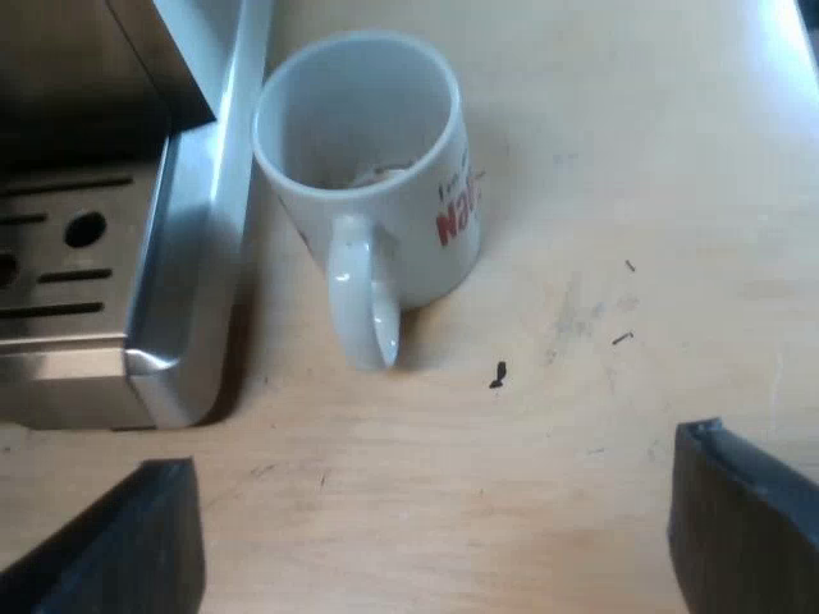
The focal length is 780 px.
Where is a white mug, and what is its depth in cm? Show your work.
Pixel: (362, 147)
Opposite edges: (321, 41), (437, 297)
Span in pixels = √((437 - 321)² + (297 - 41)²) = 281 px
True span ≈ 11.9 cm
Distance = focal length × true span / span in pixels = 780 × 11.9 / 281 = 33.0 cm
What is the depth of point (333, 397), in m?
0.348
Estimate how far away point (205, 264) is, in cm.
33.2
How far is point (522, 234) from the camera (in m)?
0.373
